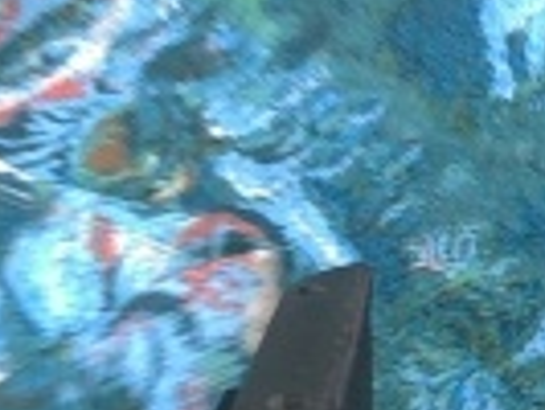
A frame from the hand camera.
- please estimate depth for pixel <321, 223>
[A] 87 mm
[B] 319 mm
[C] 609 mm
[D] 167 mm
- [D]
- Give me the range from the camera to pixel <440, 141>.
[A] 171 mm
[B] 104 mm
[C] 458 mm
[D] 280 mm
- [A]
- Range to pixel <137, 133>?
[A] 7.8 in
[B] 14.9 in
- [A]
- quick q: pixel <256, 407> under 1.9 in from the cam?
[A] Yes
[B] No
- [B]
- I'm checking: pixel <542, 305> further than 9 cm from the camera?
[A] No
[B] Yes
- [B]
